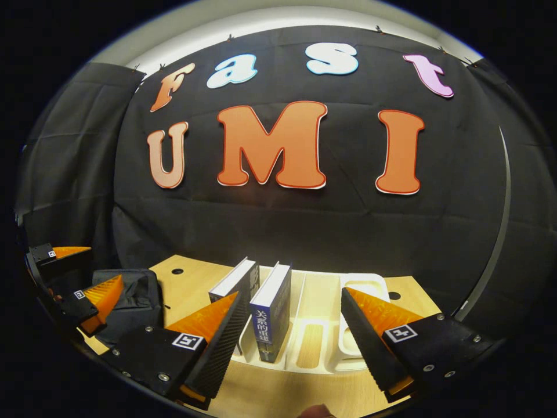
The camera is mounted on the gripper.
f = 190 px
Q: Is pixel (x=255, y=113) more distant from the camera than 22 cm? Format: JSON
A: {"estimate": true}
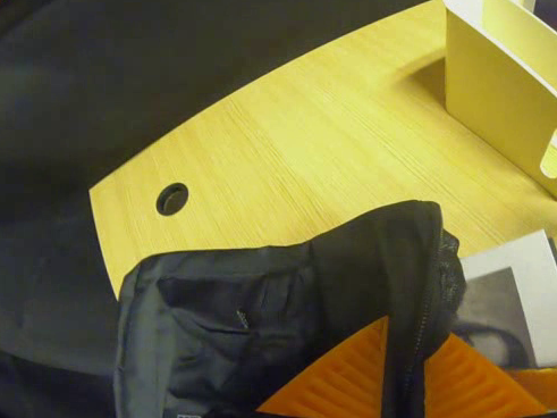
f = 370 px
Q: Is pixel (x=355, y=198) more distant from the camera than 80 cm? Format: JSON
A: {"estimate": false}
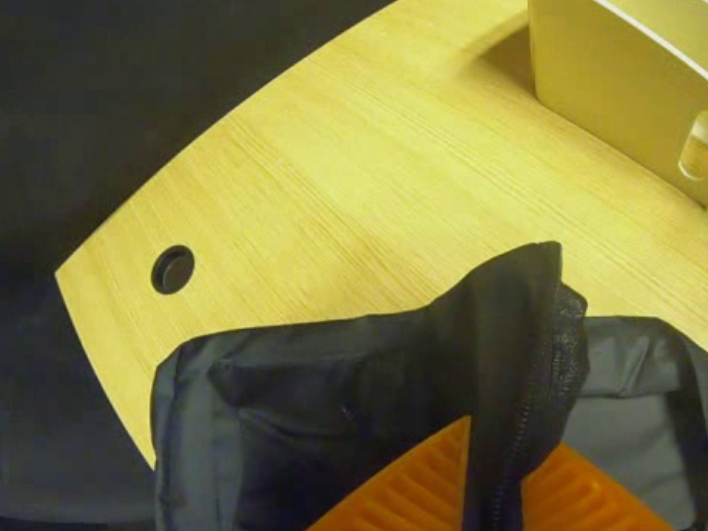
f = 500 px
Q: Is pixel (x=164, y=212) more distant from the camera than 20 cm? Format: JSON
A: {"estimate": true}
